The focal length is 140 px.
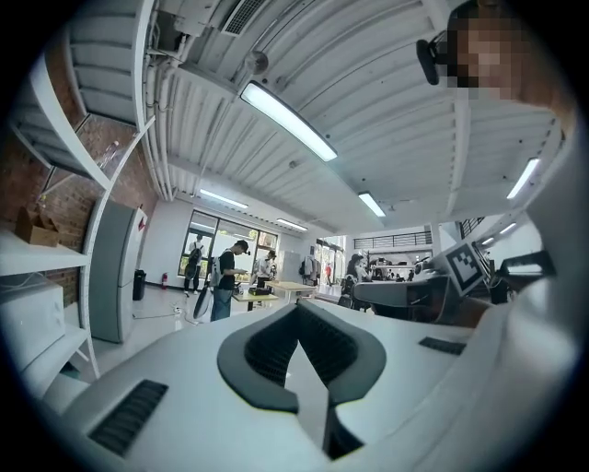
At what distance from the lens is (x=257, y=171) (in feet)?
8.079

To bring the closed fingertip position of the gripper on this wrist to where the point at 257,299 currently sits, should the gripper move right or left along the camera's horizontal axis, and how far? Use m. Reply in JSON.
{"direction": "left", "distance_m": 0.501}

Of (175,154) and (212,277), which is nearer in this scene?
(212,277)

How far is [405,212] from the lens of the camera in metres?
3.087

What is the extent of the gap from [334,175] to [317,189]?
90.5cm

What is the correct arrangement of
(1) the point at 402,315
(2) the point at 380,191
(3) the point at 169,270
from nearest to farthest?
(1) the point at 402,315, (2) the point at 380,191, (3) the point at 169,270

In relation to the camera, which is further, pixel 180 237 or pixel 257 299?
pixel 180 237

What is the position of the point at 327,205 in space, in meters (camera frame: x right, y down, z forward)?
(0.831, -0.737, 3.511)

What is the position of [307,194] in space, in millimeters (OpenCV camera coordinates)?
(293, -906, 3112)

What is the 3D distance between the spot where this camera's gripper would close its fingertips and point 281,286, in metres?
3.110

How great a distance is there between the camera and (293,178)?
8.525 feet

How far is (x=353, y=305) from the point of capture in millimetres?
1991

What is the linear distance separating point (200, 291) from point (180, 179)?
321.8 cm

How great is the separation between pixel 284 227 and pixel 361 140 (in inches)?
164.41

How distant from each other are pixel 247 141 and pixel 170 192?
8.113 feet

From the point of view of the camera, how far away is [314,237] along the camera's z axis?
5.136 metres

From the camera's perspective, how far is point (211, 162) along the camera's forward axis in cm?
225.4

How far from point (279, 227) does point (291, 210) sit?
68.38 inches

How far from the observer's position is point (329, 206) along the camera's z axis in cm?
359.2

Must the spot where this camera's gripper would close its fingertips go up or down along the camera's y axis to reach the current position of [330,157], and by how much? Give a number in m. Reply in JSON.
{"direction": "up", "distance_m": 0.949}

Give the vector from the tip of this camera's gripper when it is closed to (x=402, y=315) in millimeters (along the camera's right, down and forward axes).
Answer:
(133, 55, 30)

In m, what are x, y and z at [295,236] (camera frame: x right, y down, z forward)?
(0.033, 0.118, 5.643)

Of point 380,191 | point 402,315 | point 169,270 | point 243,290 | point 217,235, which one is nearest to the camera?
point 402,315

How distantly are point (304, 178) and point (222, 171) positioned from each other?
65.84 inches

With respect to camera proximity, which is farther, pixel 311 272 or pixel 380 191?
pixel 311 272

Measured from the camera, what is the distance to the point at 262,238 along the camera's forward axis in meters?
5.172

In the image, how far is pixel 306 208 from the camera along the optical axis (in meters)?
3.886
